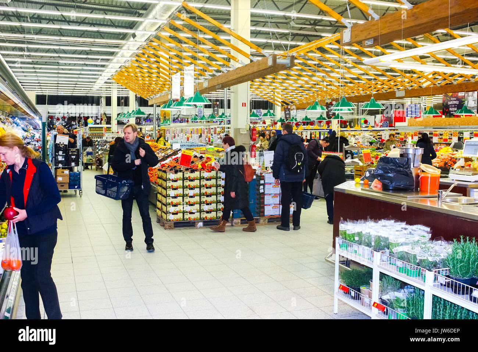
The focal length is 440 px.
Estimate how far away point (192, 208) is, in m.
7.55
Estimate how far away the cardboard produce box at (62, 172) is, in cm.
1113.3
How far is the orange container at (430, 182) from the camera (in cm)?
432.8
